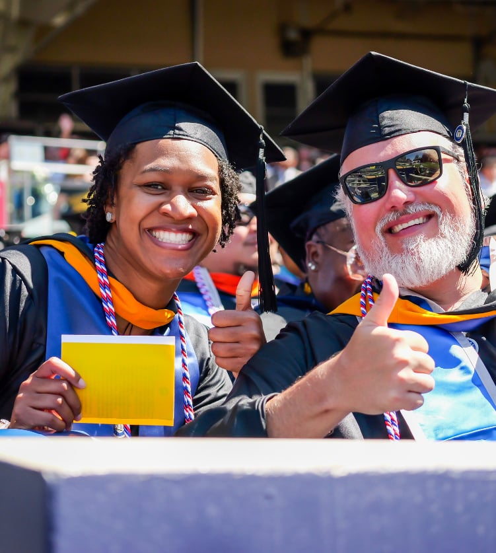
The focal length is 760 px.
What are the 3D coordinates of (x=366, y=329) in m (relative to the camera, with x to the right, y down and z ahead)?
(0.25, 0.11, 1.61)

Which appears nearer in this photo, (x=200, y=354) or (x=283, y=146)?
(x=200, y=354)

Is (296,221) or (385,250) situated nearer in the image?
(385,250)

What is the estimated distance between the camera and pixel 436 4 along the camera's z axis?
52.9 feet

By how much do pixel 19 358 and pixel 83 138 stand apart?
12.1 meters

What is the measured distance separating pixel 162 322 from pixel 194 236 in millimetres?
325

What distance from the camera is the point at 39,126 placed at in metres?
12.2

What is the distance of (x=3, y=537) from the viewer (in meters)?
0.89

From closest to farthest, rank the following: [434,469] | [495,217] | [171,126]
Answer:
[434,469] → [171,126] → [495,217]

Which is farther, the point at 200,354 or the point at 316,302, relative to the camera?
the point at 316,302

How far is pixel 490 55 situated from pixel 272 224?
14013 mm

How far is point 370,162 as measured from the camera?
98.5 inches

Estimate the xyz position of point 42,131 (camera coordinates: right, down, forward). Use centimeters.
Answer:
(-361, -256, 1337)

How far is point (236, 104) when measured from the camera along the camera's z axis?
283 centimetres

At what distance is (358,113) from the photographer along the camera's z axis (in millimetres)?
2656

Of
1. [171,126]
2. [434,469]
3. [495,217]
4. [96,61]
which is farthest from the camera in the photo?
[96,61]

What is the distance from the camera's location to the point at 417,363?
1587 mm

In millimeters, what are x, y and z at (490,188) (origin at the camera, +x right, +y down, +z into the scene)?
(2988, -1083, 9367)

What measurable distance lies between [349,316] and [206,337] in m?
0.74

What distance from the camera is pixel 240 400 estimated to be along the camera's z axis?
1993 millimetres

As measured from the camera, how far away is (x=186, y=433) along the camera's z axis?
1.96m

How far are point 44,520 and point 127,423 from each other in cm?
151

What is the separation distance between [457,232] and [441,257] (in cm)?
11
